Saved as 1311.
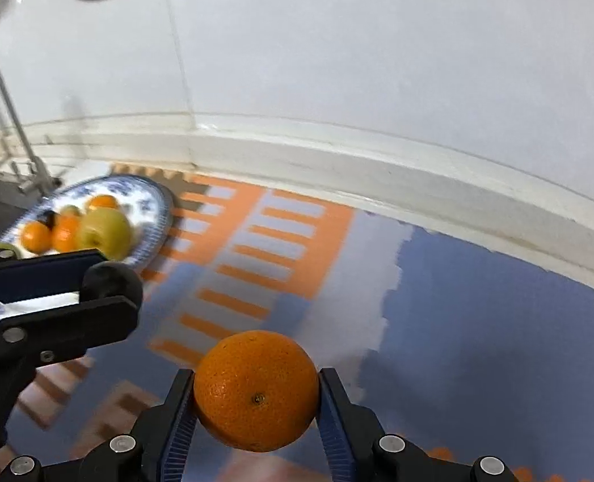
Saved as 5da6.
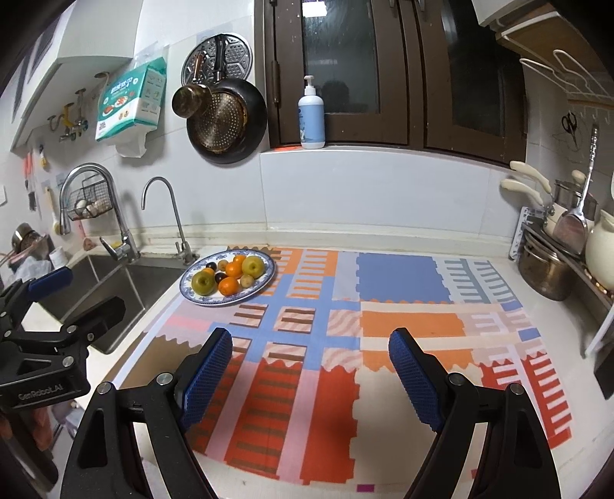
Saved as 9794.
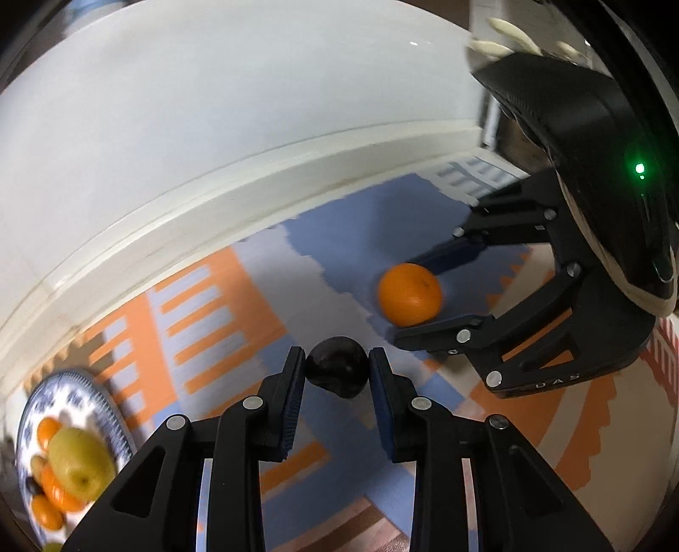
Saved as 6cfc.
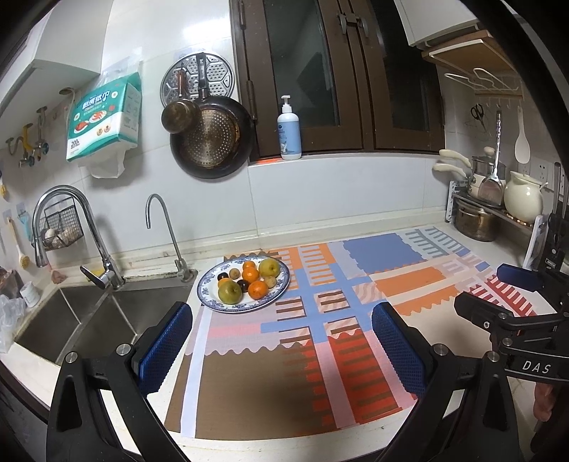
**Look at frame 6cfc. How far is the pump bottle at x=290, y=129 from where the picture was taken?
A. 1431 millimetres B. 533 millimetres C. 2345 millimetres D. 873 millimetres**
B.

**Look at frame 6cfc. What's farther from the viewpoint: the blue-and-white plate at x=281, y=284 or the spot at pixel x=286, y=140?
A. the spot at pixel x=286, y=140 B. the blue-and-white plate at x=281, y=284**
A.

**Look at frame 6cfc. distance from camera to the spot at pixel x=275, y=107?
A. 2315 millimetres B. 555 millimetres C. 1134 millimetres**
B.

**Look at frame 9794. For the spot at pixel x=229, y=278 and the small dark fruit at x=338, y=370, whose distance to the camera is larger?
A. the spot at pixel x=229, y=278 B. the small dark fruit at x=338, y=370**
A.

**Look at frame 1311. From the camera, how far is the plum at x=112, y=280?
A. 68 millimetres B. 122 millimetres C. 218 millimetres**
B.

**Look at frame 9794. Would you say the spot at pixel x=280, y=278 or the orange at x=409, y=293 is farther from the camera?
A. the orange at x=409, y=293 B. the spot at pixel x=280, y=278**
B.

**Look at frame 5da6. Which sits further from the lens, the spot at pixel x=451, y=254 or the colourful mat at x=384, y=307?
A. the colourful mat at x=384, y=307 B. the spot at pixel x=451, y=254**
B.

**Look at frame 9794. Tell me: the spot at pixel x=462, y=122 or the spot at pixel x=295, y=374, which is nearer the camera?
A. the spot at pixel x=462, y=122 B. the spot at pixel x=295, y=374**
B.

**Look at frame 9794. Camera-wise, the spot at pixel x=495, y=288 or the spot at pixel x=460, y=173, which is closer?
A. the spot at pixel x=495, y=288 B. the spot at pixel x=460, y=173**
A.

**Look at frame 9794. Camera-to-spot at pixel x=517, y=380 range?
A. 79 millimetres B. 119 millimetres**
A.

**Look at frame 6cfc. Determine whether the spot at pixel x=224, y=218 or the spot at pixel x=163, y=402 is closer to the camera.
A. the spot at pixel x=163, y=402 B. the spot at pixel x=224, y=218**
A.

